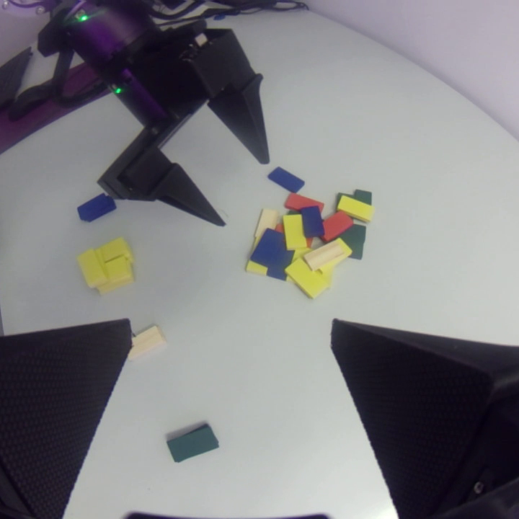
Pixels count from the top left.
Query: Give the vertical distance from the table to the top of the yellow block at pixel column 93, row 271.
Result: 3.5 cm
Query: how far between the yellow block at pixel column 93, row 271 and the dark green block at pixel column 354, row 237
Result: 28.0 cm
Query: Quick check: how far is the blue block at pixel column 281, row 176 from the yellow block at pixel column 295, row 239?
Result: 9.9 cm
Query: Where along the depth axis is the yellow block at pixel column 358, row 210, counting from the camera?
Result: 35.8 cm
